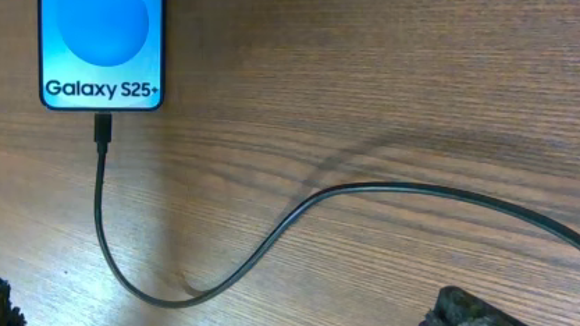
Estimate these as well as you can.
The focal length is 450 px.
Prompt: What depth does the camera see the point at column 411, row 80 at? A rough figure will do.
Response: Close to 0.22 meters.

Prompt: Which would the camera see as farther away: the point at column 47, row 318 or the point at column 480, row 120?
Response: The point at column 47, row 318 is further.

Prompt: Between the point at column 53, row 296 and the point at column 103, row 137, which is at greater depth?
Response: The point at column 53, row 296 is further away.

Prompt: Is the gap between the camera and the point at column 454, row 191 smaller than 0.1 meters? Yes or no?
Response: No.

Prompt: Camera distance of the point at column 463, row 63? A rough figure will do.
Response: Close to 0.21 meters.

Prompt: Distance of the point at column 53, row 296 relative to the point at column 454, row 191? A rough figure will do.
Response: approx 0.33 meters

